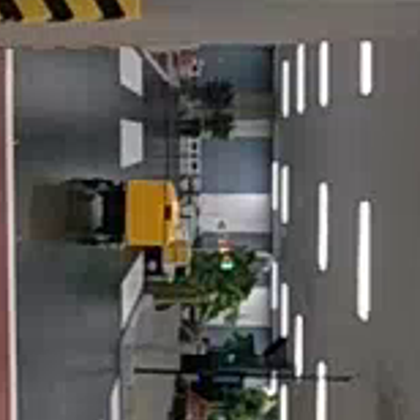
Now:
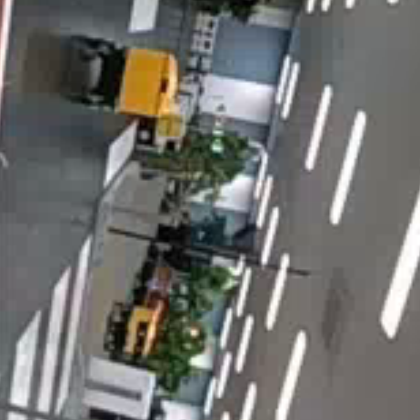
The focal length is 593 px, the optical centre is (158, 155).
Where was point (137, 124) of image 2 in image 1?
[144, 255]
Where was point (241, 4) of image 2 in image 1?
[219, 121]
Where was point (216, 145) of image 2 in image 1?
[226, 263]
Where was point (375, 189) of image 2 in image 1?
[398, 276]
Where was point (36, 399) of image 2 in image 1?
out of view
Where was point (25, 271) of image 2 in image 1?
out of view
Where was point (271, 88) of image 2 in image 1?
[265, 196]
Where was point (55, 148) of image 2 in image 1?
[71, 295]
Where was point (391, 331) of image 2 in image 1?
out of view
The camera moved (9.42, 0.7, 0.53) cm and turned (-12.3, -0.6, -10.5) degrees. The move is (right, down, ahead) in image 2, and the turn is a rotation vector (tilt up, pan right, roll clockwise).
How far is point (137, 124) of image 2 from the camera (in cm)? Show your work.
In image 1: (144, 255)
Lens distortion: small
Corrected for the turn = (144, 255) rotated by (12.3, 0.6, 10.5) degrees = (144, 124)
Parallax in x = 144 − 137 = 7 px, too small to triangulate
Estimated depth ≈ 863.8 cm
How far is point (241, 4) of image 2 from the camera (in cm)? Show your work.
In image 1: (219, 121)
Lens distortion: small
Corrected for the turn = (219, 121) rotated by (12.3, 0.6, 10.5) degrees = (245, 3)
Parallax in x = 245 − 241 = 4 px, too small to triangulate
Estimated depth ≈ 1416.6 cm
